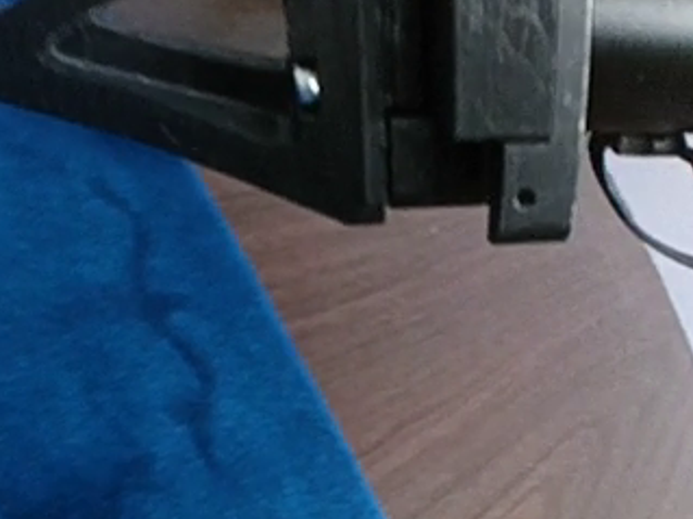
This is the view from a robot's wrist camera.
The camera sees pixel (300, 24) at a depth of 11.8 cm.
By my estimate, pixel (170, 148) is 12.9 cm from the camera.
Pixel (557, 64) is at a depth of 10.3 cm.
Along the camera's viewing axis, pixel (166, 281) is 15.2 cm out.
The picture puts pixel (218, 459) at a depth of 14.0 cm.
